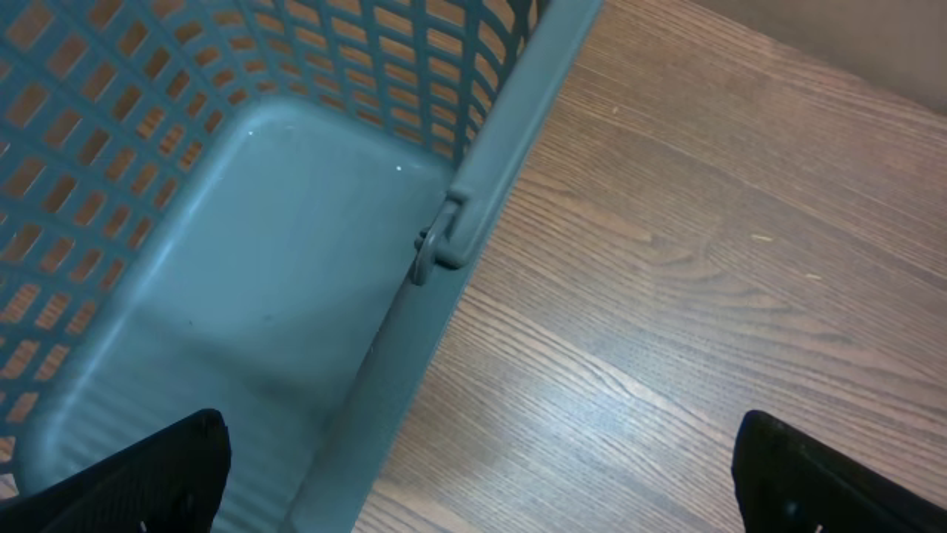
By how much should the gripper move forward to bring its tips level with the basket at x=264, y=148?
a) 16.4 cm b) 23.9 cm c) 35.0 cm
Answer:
c)
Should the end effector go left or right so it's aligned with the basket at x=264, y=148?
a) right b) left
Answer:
b)
